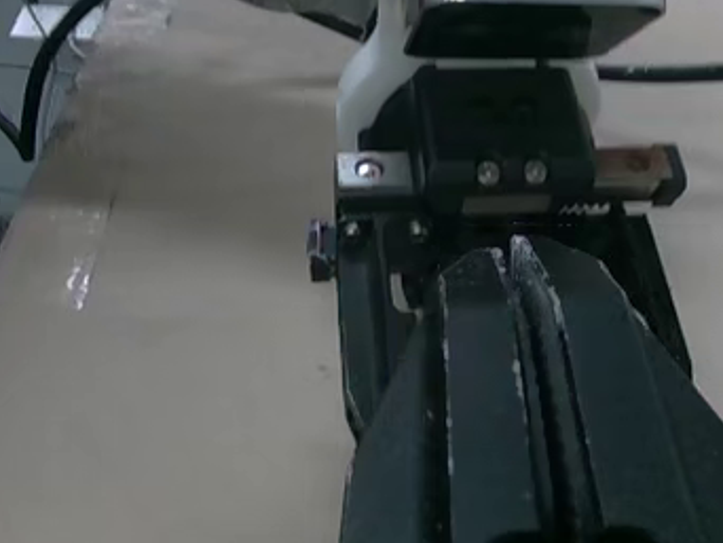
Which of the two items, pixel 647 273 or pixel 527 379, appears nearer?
pixel 527 379

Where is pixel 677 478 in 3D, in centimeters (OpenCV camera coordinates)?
(2.3, 1.5, 6.1)

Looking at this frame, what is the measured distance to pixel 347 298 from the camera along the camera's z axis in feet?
0.544

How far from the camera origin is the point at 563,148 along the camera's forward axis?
159 mm

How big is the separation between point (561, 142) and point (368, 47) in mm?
50

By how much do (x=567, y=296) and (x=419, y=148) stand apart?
93mm

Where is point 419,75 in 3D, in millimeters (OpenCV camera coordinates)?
(12, -40, 167)

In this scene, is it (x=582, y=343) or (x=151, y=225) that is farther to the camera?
(x=151, y=225)

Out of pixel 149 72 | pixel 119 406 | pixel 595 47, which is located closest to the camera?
pixel 595 47

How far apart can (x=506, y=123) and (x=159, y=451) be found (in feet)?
0.424

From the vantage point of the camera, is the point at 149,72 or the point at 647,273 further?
the point at 149,72

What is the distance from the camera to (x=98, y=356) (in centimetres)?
24.6

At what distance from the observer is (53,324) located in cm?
25.2

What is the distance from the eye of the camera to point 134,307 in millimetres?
255

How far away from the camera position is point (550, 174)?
0.516ft

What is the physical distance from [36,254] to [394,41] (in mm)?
148

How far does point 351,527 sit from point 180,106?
260 millimetres

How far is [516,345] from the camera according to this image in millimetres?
72

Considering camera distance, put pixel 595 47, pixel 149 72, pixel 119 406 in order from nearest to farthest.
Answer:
pixel 595 47 < pixel 119 406 < pixel 149 72

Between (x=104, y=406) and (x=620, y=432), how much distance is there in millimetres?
196

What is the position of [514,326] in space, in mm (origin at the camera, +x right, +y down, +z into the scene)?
(14, 5, 74)

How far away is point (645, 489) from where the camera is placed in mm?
61

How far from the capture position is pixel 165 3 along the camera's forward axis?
0.335 metres
